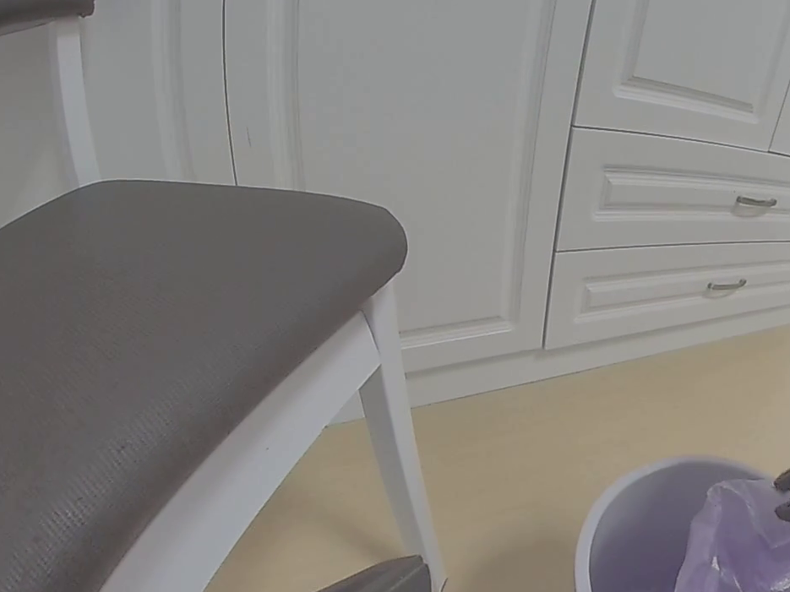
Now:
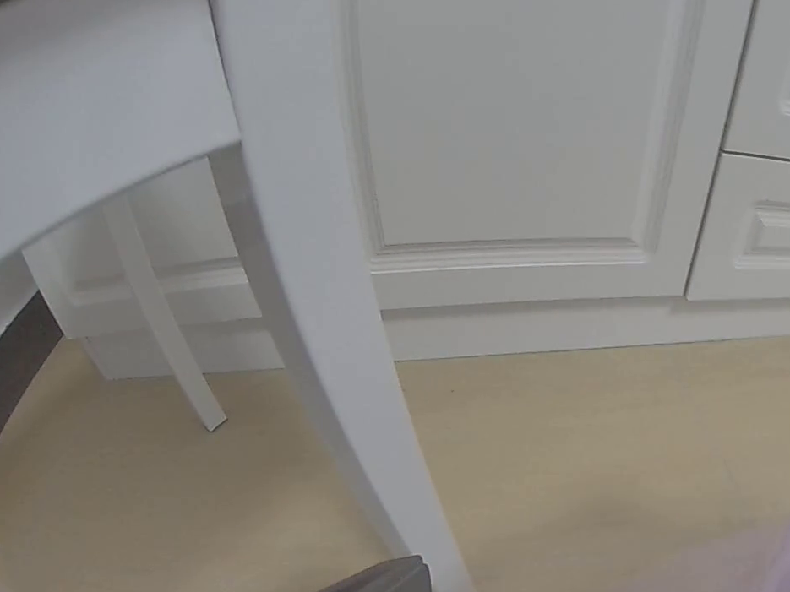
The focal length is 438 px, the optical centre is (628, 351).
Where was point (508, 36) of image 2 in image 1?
[408, 201]
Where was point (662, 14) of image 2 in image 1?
[506, 174]
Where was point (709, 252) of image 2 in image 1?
[556, 316]
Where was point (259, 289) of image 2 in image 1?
[372, 405]
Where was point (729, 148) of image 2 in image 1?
[559, 249]
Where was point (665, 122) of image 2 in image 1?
[514, 240]
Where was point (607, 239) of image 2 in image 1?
[484, 318]
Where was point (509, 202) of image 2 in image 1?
[415, 304]
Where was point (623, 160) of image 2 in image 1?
[489, 268]
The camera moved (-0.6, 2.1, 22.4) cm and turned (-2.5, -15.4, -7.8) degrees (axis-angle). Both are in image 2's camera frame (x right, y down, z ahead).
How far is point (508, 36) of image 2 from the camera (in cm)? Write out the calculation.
In image 1: (408, 201)
Lens distortion: too large to triangulate
Estimated depth ≈ 29.4 cm
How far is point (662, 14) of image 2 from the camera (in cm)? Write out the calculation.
In image 1: (506, 174)
Lens distortion: too large to triangulate
Estimated depth ≈ 30.8 cm
